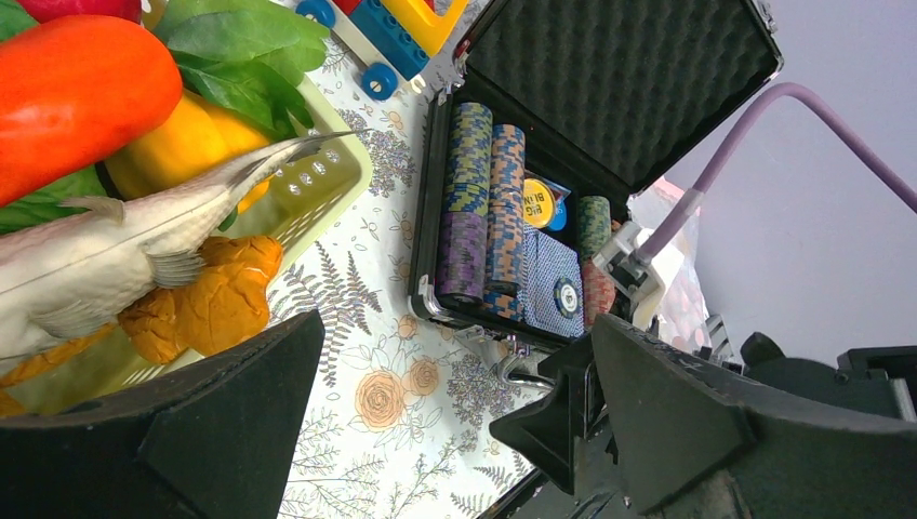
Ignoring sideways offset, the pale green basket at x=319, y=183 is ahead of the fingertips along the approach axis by 5.2 inches.
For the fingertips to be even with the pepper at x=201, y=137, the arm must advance 3.7 inches.
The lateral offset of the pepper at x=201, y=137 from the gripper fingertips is 4.4 inches left.
